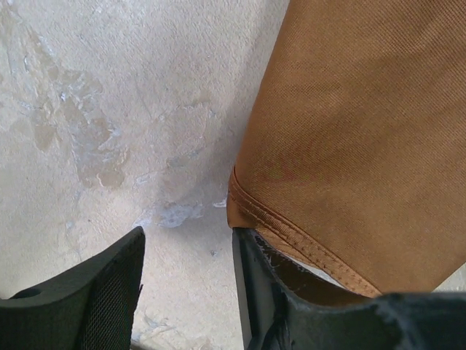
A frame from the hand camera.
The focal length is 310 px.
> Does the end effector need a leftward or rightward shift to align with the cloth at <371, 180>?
right
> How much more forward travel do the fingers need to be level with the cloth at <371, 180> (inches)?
0.3 in
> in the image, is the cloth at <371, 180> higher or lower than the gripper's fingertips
higher
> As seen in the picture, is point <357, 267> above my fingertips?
no
